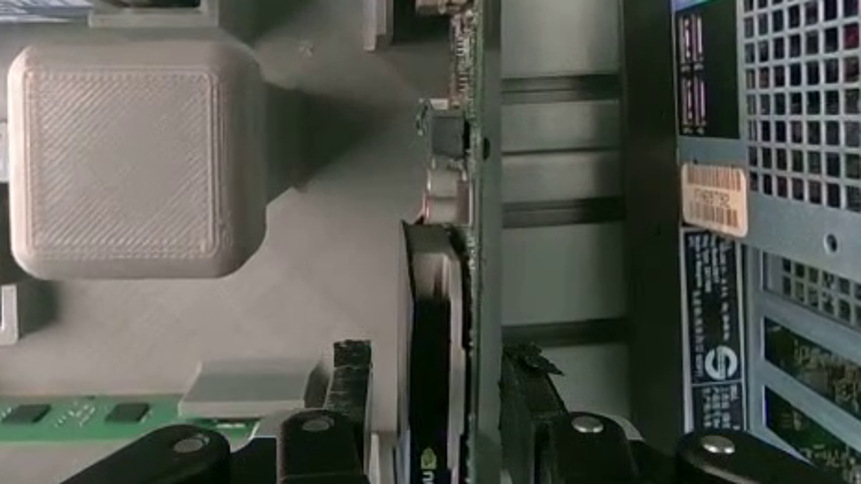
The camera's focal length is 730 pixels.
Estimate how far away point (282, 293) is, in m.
0.228
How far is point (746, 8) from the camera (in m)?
0.175
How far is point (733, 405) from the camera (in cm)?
22.0
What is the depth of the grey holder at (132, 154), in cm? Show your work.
Real size: about 3.1 cm
Opposite edges: (8, 155), (266, 152)
Apparent size = sqrt((266 - 8)^2 + (155 - 152)^2) = 258 px
Distance = focal length * real size / apparent size = 730 * 3.1 / 258 = 8.8 cm
